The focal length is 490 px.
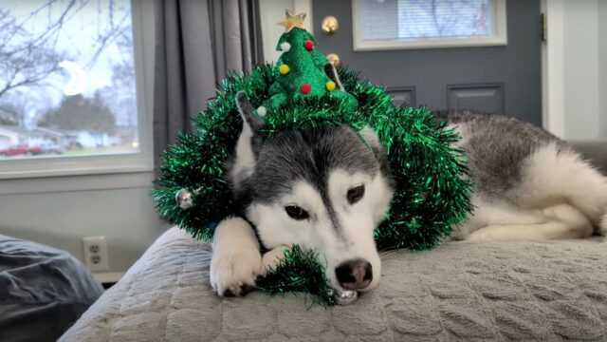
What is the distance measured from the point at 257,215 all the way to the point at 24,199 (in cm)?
208

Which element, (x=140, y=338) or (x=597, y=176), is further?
(x=597, y=176)

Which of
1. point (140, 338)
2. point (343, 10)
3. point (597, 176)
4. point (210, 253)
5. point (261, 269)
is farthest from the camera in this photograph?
point (343, 10)

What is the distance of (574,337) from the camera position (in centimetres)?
69

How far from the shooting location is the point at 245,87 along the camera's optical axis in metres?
1.03

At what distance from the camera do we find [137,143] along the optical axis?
2727 mm

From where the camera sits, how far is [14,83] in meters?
2.66

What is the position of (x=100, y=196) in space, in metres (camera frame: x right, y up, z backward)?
(-1.08, -0.13, -2.61)

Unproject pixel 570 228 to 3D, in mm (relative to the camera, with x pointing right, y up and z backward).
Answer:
(663, -143, -1222)

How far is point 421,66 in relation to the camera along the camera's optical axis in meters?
2.54

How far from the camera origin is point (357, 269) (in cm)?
79

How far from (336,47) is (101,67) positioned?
4.22 ft

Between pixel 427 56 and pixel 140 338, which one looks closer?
pixel 140 338

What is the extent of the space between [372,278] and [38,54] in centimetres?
254

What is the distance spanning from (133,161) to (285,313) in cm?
214

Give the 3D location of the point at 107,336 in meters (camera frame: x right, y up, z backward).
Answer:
(-0.27, -0.22, -0.67)

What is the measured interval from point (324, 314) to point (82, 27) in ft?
8.20

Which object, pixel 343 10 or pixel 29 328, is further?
pixel 343 10

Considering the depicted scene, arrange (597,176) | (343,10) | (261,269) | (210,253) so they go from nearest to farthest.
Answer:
(261,269) → (210,253) → (597,176) → (343,10)

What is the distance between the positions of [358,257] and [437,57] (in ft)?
6.44

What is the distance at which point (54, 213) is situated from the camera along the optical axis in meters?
2.59

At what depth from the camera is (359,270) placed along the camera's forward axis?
2.58 ft

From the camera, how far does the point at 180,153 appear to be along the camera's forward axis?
38.4 inches
